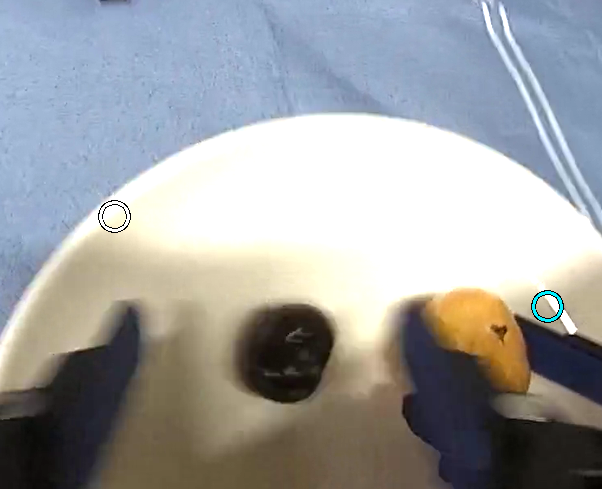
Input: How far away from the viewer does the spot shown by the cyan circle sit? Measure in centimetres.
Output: 19.1 cm
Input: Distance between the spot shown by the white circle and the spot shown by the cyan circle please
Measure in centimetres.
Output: 17.0 cm
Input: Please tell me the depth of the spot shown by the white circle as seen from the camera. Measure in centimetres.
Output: 13.8 cm
